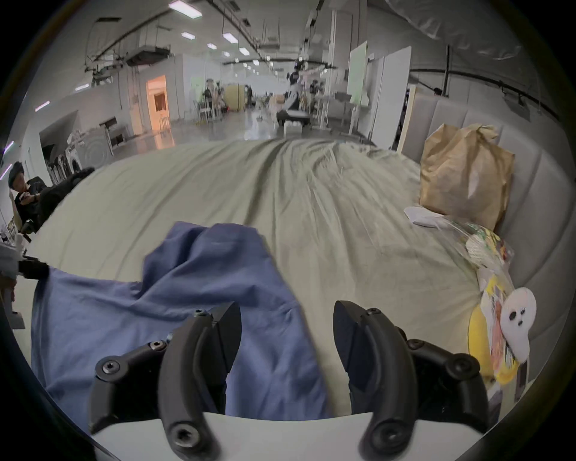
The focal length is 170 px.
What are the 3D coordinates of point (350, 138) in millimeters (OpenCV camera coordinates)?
(1211, -1807, 2886)

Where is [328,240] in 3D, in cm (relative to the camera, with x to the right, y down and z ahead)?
(5.9, 1.4, 24.8)

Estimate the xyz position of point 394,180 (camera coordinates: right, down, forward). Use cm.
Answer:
(31.1, -14.8, 42.3)

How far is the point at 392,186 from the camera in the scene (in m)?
0.390

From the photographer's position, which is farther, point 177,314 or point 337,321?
point 177,314

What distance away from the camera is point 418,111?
1.624 feet

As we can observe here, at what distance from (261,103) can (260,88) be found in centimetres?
61.7

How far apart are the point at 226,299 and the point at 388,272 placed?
212 millimetres

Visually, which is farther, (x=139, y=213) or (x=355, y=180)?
(x=355, y=180)

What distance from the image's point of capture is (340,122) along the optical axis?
3928 mm

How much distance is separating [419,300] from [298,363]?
17.7 cm

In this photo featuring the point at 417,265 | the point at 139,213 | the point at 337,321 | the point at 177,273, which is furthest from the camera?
the point at 139,213

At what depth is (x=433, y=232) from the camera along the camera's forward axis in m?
0.267

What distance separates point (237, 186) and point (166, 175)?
0.261m

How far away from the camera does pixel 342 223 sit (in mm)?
277

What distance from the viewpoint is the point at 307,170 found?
16.55 inches

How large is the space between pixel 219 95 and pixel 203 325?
700.6cm

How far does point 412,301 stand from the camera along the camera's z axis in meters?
0.175

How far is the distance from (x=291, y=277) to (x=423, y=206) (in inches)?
15.34

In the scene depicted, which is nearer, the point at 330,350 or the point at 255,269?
the point at 330,350

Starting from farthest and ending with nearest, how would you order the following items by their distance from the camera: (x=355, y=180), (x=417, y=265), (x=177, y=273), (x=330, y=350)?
(x=355, y=180) → (x=417, y=265) → (x=177, y=273) → (x=330, y=350)

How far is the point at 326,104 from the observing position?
3143 millimetres

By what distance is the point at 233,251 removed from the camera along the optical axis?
201 millimetres
